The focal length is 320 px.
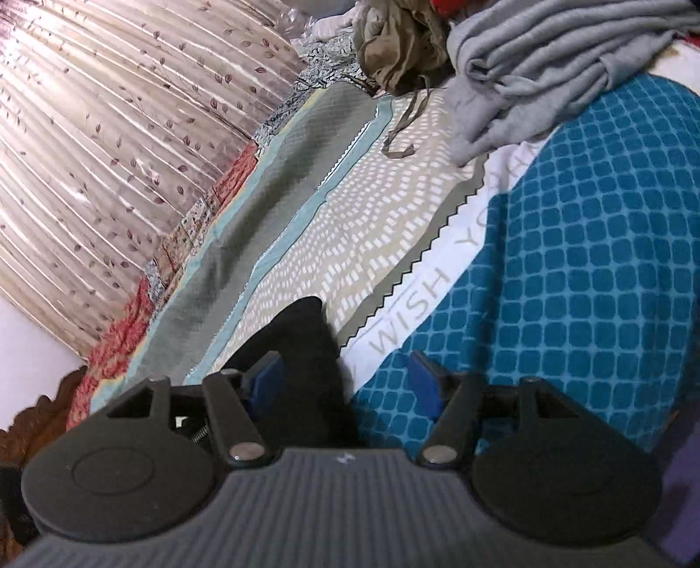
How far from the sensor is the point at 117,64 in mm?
959

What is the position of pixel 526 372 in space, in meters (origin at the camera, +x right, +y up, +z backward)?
(0.075, -0.037, -0.117)

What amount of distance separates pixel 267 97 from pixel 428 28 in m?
1.186

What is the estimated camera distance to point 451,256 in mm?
185

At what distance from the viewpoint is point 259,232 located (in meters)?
0.679

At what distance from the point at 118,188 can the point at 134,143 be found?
0.218 meters

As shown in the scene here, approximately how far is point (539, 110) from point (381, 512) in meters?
0.219

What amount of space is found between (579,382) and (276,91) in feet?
4.967

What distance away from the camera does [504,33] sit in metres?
0.143

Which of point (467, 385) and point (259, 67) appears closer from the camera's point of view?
point (467, 385)

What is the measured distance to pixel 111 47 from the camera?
0.908 meters

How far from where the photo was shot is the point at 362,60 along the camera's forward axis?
391mm

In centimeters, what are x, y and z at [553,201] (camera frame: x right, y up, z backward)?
(10.6, 4.1, -13.9)

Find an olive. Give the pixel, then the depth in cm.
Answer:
[398, 47], 32.0 cm

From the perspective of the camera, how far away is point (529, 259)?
0.458 ft

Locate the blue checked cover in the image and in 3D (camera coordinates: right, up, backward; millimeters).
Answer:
[590, 271], at (103, 4, -110)

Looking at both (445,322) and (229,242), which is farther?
(229,242)

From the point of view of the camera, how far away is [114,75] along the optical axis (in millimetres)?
978

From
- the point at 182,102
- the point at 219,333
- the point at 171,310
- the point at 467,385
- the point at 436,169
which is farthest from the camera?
the point at 182,102
